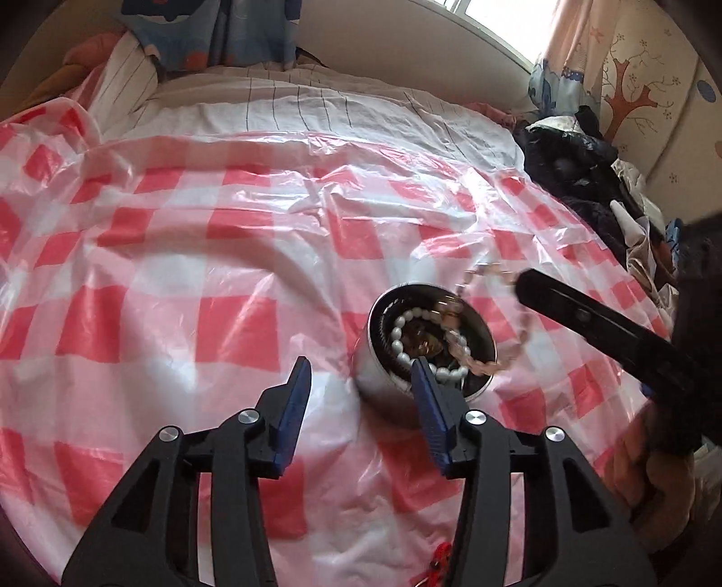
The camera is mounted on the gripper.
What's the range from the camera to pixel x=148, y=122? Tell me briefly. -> Approximately 323 mm.
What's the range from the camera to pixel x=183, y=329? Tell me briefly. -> Approximately 145 mm.
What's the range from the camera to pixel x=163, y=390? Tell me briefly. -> Approximately 114 mm.
